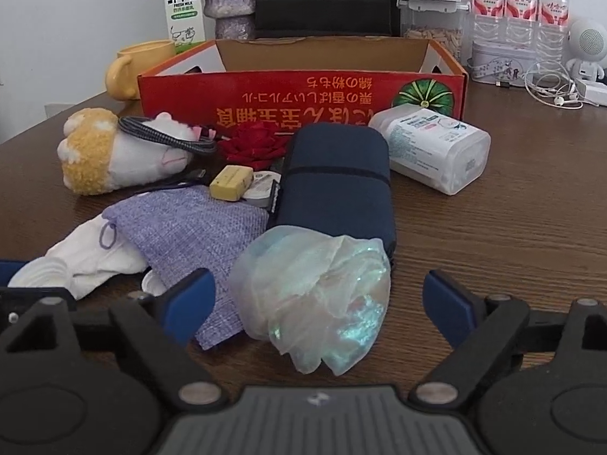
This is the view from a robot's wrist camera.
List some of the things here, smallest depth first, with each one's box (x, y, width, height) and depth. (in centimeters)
iridescent plastic bag: [229, 226, 161, 149]; 14.2 cm
purple cloth: [102, 186, 166, 164]; 21.7 cm
dark blue pouch: [268, 123, 128, 137]; 25.0 cm
yellow eraser: [209, 165, 44, 37]; 27.4 cm
clear plastic container: [369, 104, 122, 91]; 27.8 cm
plush toy: [57, 108, 143, 87]; 28.3 cm
red cardboard box: [139, 37, 328, 94]; 36.3 cm
yellow mug: [105, 39, 70, 62]; 52.9 cm
clear plastic container: [401, 0, 63, 60]; 61.7 cm

